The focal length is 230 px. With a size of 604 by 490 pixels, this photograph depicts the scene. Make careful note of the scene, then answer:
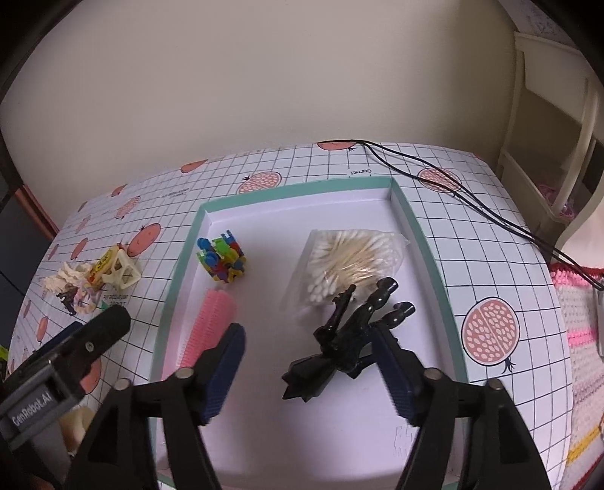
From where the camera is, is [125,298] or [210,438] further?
[125,298]

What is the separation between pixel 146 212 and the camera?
343 mm

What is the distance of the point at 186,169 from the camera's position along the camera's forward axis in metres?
0.405

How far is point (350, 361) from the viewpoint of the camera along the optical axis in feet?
0.443

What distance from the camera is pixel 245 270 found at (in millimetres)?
221

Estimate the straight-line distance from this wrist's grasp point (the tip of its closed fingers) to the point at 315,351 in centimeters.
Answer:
4.7

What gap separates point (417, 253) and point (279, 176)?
0.734 feet

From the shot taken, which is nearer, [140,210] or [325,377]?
[325,377]

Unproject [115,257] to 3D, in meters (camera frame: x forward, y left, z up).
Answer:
(0.244, 0.267, 0.012)

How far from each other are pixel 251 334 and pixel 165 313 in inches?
3.24

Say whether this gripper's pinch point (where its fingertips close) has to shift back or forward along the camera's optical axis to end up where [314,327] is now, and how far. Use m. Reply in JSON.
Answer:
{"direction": "forward", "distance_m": 0.049}

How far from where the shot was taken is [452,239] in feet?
0.687

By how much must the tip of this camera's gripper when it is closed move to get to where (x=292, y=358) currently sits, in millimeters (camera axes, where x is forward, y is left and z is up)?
(37, 11, -34)

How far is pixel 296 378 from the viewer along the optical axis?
131mm

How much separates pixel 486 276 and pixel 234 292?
0.806 ft

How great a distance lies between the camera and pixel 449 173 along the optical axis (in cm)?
27.4

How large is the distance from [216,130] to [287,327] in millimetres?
429

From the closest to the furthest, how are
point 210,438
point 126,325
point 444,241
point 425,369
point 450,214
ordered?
point 425,369
point 126,325
point 210,438
point 444,241
point 450,214

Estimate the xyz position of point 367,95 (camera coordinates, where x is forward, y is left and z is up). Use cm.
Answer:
(31.7, -10.7, 30.1)

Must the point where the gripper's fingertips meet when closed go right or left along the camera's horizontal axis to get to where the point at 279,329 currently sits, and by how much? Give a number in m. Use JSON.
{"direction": "left", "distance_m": 0.023}

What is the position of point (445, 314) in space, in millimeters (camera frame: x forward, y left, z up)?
(145, -101, -35)

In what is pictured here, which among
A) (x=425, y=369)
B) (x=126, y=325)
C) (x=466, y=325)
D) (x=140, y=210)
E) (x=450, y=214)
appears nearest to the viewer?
(x=425, y=369)

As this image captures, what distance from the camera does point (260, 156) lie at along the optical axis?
37.0 centimetres

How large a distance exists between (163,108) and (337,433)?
612 mm

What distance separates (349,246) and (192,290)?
160mm

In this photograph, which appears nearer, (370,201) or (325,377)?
(325,377)

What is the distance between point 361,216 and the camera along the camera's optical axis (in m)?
0.242
